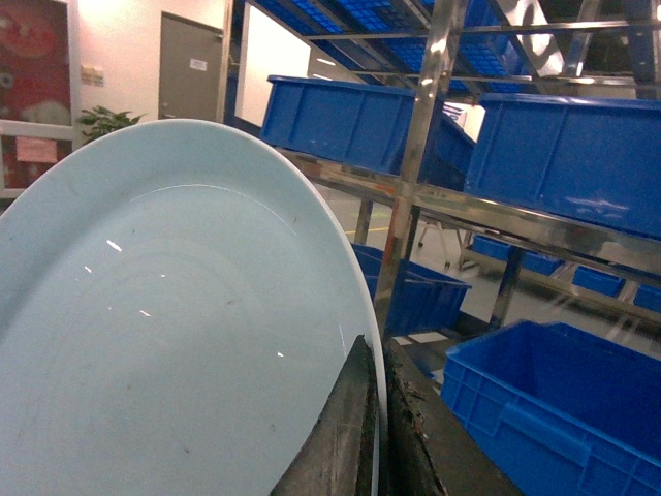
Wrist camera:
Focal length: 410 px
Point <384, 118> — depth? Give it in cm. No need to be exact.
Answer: 89
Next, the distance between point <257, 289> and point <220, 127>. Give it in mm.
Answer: 50
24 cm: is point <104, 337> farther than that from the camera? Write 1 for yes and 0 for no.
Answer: 0
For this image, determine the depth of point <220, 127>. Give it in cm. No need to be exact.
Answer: 12
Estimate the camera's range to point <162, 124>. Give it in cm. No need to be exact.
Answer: 13
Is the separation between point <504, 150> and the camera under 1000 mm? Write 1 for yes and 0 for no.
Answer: 1
